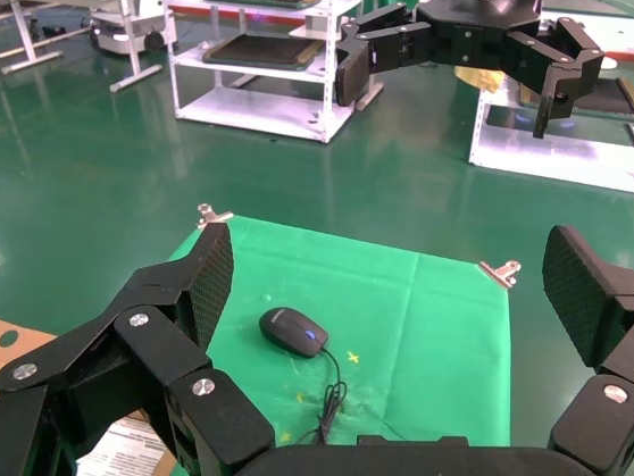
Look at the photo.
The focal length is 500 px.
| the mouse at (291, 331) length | 9.6 centimeters |
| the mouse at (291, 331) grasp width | 5.5 centimeters |
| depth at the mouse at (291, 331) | 69.4 centimeters |
